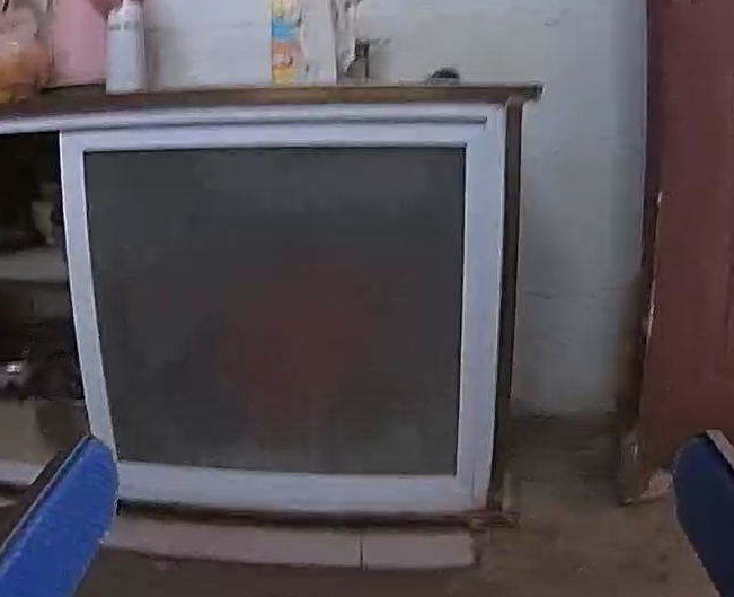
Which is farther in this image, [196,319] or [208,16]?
[208,16]

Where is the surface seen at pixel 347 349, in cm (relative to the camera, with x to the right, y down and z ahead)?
(-2.7, 7.2, 98.4)

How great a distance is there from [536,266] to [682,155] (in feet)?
1.640

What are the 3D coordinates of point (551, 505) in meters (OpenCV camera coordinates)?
(0.344, 0.394, 1.240)

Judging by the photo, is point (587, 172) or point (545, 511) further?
point (587, 172)

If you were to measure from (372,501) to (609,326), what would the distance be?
2.537ft

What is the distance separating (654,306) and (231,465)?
2.431 ft

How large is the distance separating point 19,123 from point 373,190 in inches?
20.71

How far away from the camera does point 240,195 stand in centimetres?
92.4

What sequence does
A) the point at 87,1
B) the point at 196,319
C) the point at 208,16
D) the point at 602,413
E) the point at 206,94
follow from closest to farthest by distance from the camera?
the point at 206,94, the point at 196,319, the point at 87,1, the point at 208,16, the point at 602,413

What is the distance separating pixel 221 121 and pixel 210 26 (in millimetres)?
629

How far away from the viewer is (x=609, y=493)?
4.132ft

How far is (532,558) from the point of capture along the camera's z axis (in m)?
1.095

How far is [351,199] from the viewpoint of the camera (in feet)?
3.013

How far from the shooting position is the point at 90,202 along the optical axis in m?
0.935

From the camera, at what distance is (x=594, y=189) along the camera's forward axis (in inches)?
56.59

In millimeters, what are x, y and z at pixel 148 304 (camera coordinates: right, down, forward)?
(-319, 11, 978)

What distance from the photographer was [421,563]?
1082 millimetres

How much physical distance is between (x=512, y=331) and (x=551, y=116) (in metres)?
0.656

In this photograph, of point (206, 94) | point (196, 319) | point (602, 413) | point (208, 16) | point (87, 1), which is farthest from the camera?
point (602, 413)

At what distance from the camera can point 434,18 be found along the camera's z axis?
135.8 cm

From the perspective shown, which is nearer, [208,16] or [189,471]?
[189,471]

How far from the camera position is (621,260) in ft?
4.845
